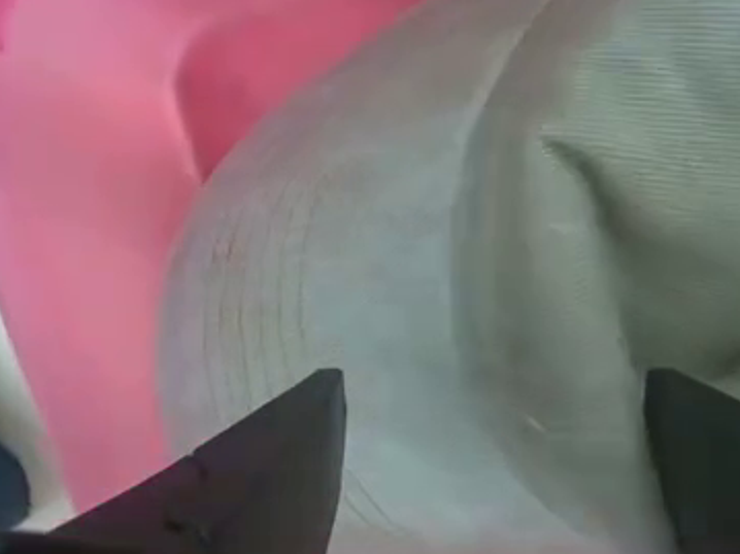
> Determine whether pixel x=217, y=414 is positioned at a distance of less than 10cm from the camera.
no
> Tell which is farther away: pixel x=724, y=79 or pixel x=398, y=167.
pixel x=398, y=167
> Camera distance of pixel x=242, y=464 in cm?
~7.1cm
